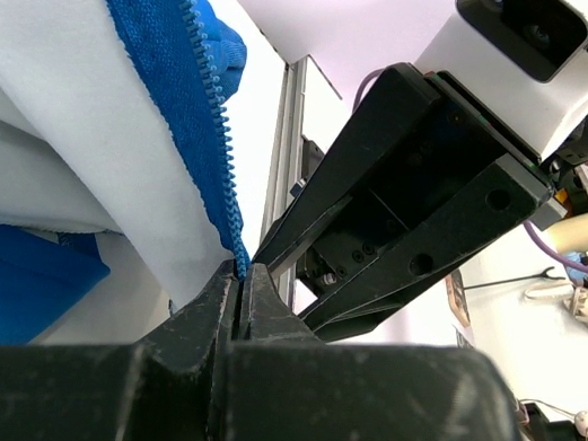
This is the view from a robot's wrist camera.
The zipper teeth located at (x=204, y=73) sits 0.121 metres from the camera.
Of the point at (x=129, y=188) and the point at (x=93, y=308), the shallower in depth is the point at (x=129, y=188).
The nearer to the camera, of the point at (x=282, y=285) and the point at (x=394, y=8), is the point at (x=282, y=285).
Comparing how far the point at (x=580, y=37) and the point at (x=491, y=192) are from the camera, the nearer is the point at (x=580, y=37).
